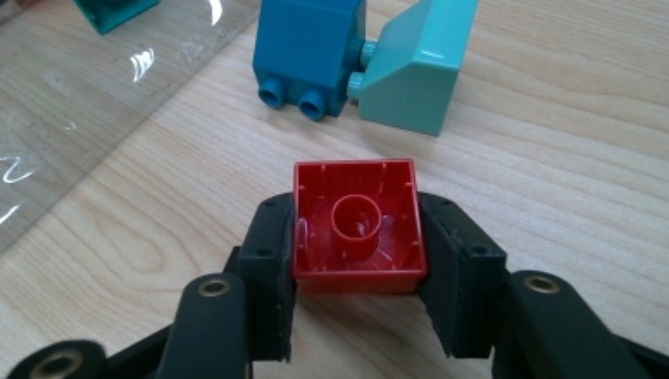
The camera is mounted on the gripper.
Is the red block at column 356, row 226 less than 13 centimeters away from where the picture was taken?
yep
